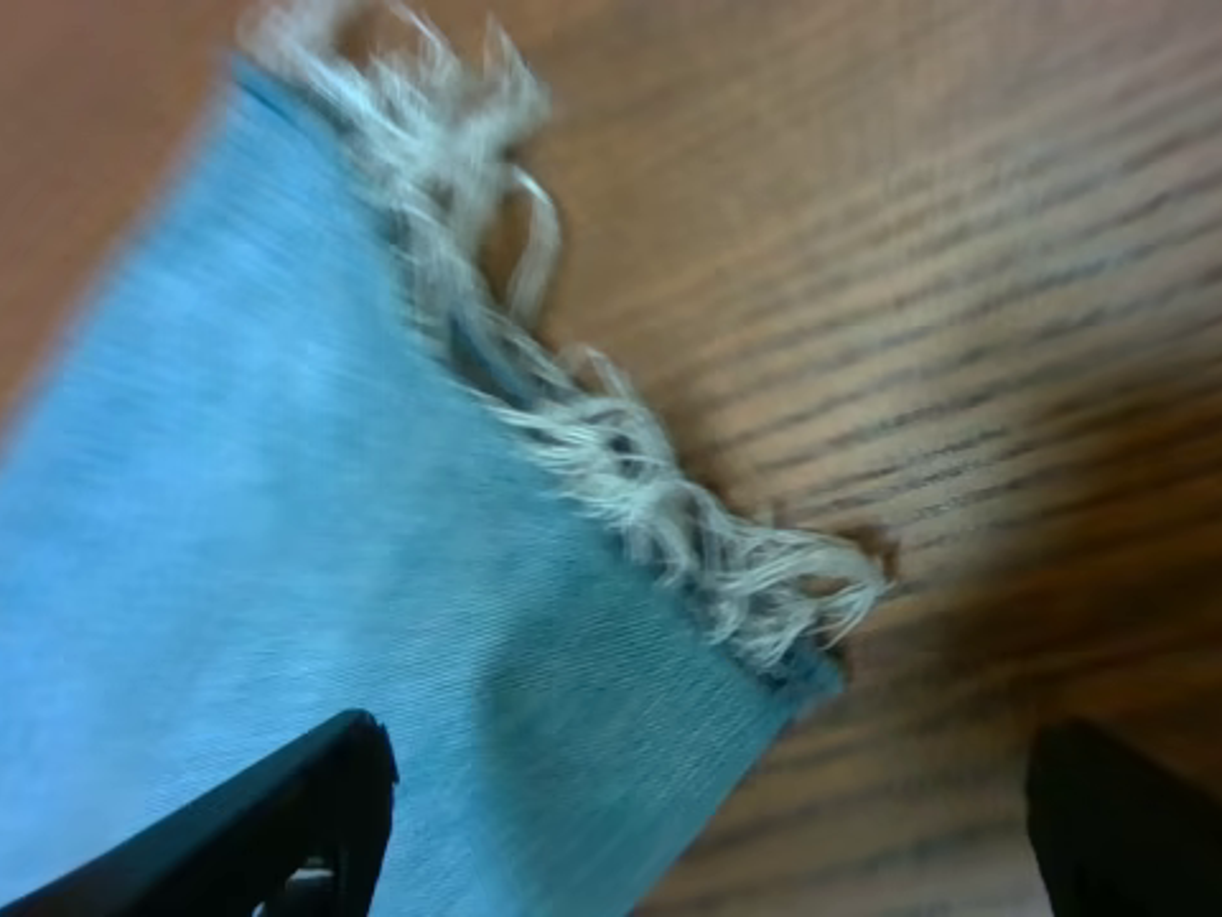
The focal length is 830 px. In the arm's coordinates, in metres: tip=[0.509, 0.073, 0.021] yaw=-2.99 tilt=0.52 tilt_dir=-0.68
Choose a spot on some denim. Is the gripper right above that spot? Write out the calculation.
Denim: pixel (266, 543)
Going straight down, the gripper lands at: (778, 683)
Gap right in the picture: about -0.100 m
Gap up in the picture: about 0.015 m
Picture right, in the arm's axes = (cos(yaw), sin(yaw)) = (cos(-2.99), sin(-2.99)) = (-0.989, -0.151)
Picture up, in the arm's axes = (-sin(yaw), cos(yaw)) = (0.151, -0.989)
Move = gap right * picture right + gap up * picture up = -0.100 * (-0.989, -0.151) + 0.015 * (0.151, -0.989) = (0.101, 0.000) m
Goal = tip + move = (0.509, 0.073) + (0.101, 0.000) = (0.610, 0.073) m
Distance to move = sqrt(0.101^2 + 0.000^2) = 0.101 m
Lined up (within 0.02 m)? 0.101 >= 0.02, so no
